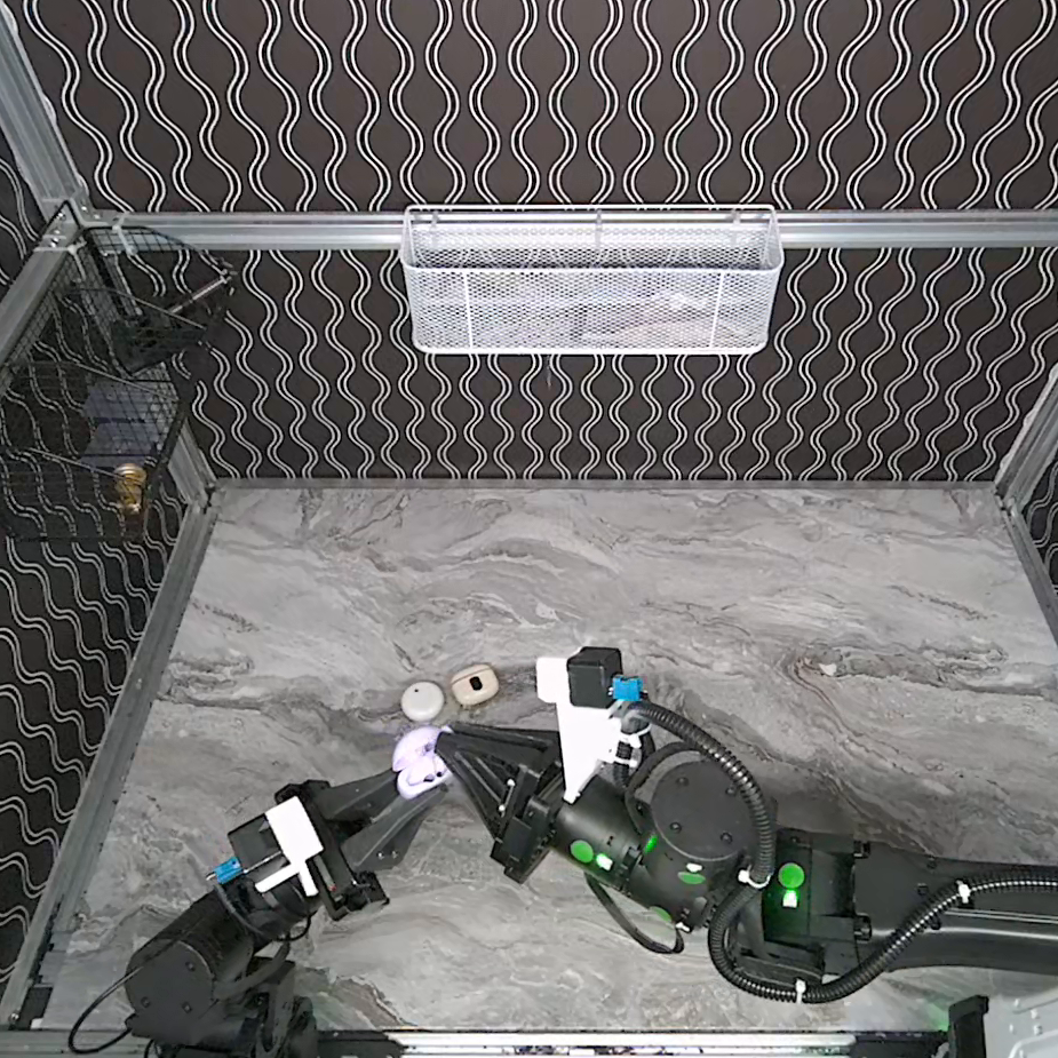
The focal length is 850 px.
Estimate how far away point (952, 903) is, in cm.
46.4
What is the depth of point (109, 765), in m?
1.004
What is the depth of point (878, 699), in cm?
101.1
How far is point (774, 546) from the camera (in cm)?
116.1
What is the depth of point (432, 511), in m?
1.204
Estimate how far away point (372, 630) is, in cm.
107.5
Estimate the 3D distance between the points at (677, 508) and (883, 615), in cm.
30.9
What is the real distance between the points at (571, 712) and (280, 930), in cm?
27.6
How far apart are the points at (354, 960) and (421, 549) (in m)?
0.525
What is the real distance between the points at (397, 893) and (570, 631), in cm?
37.0
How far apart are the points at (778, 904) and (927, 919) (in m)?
0.081
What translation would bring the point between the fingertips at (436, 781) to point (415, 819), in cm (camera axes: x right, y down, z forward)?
-1.6, 2.9, 0.6
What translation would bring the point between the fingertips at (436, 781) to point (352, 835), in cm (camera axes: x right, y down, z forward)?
-5.3, 3.0, -2.8
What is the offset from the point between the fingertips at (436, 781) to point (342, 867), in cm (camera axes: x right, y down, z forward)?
-5.9, 5.0, -3.3
